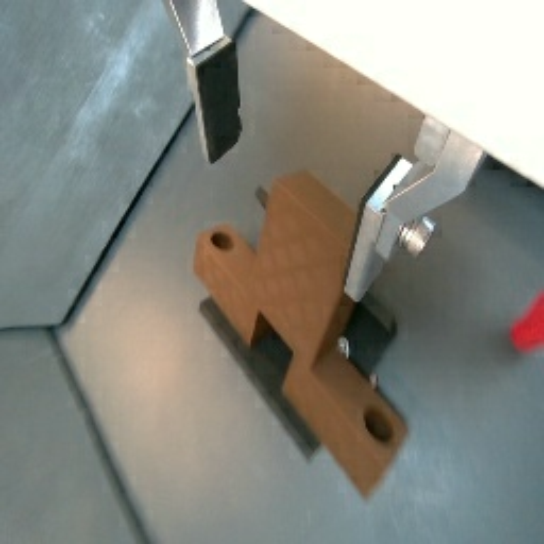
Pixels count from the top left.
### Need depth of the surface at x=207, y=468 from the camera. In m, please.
0.273 m

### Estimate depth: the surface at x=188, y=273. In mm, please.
318 mm

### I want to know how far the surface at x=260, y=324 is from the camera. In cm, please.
24.2 cm

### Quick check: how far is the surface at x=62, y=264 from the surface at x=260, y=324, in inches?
9.5 in

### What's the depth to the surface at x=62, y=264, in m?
0.350 m

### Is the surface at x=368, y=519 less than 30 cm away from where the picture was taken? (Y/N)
Y

